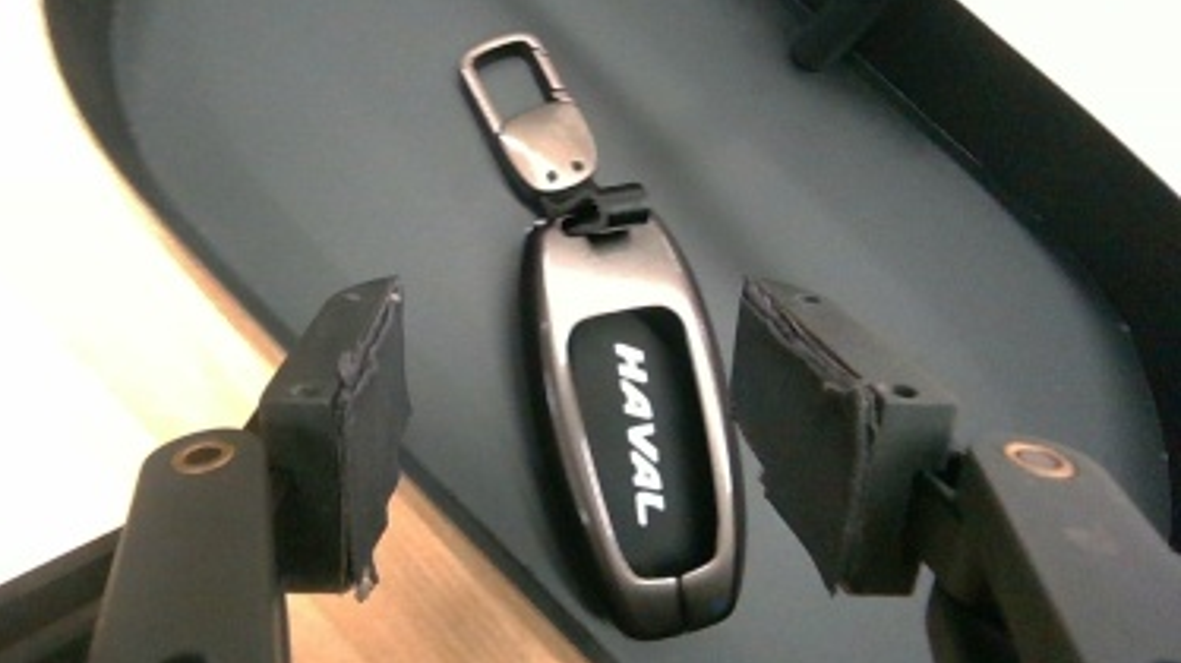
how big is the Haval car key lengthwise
Roughly 0.131 meters
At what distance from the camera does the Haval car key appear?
Roughly 0.145 meters
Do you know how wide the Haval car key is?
Roughly 0.036 meters
